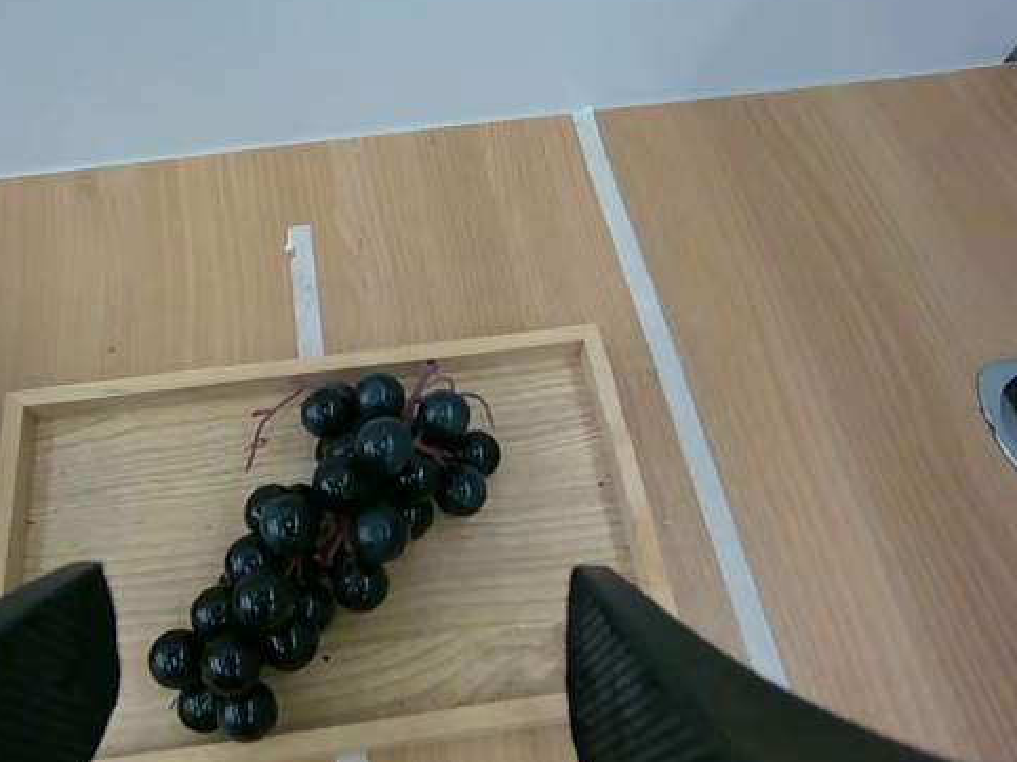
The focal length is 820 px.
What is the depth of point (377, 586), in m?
0.29
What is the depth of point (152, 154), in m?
0.44
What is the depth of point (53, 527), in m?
0.34
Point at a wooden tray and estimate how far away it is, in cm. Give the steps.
Location: (121, 472)
Edges: (299, 361), (343, 750)
Size in pixels = √((343 - 299)² + (750 - 361)²) = 391 px
Real size ≈ 15.8 cm
Depth = focal length × real size / size in pixels = 820 × 15.8 / 391 = 33.1 cm
